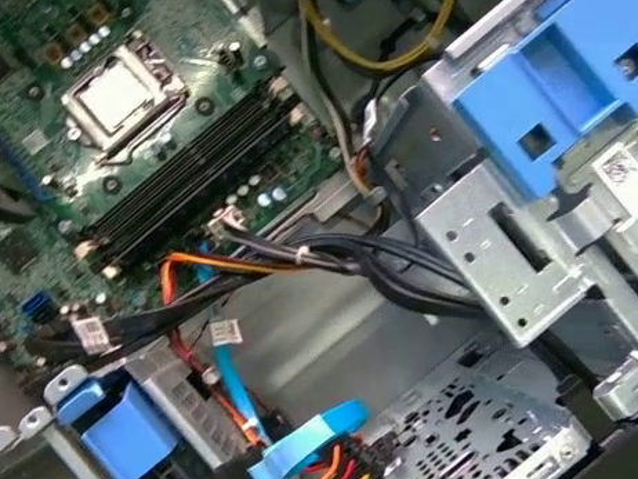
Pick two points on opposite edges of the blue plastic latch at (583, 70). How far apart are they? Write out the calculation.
Real span ≈ 4.8 cm
Opposite edges: (537, 13), (624, 120)
Apparent span = √((624 - 537)² + (120 - 13)²) = 138 px
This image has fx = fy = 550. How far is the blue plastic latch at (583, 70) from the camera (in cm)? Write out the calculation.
Depth = focal length · real span / apparent span = 550 · 4.8 / 138 = 19.1 cm
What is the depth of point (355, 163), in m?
0.316
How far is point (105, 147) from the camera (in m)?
0.331
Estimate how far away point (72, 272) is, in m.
0.337
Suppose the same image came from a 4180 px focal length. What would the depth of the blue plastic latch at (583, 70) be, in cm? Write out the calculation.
Depth = focal length · real span / apparent span = 4180 · 4.8 / 138 = 145.4 cm
